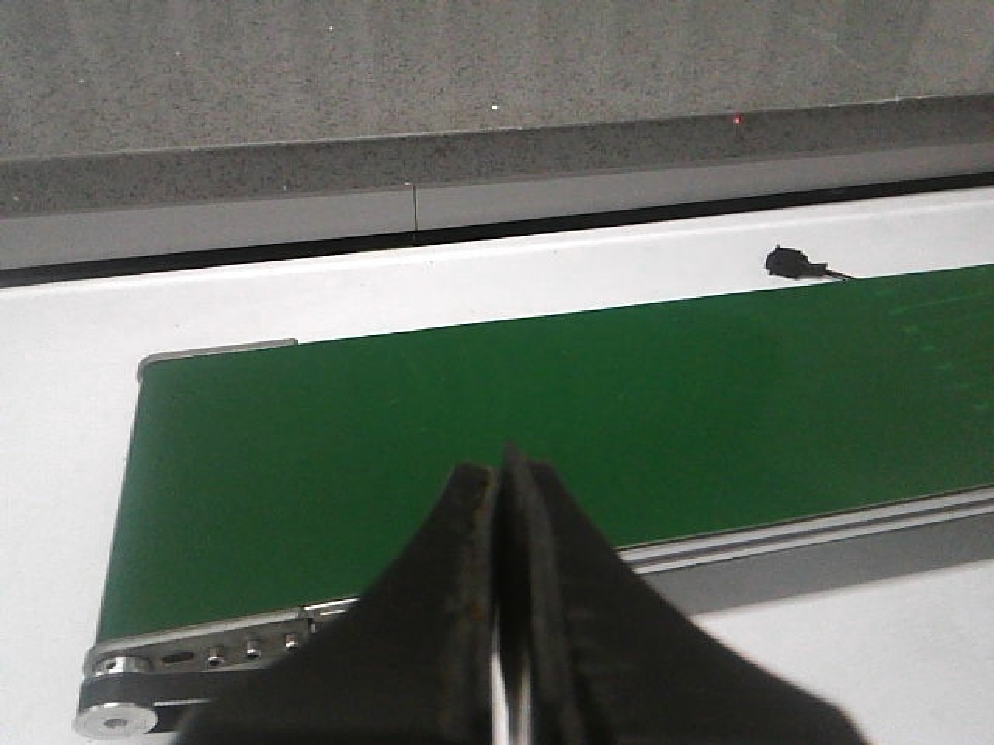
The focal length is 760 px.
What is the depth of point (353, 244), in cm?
58.7
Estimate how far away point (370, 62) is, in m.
0.595
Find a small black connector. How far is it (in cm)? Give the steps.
Pixel: (785, 263)
Edge pixels: (766, 258), (848, 275)
Span in the image = √((848 − 766)² + (275 − 258)²) = 84 px
Real span ≈ 6.3 cm
Depth = focal length × real span / span in the image = 760 × 6.3 / 84 = 57.0 cm
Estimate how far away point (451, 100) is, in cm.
55.4
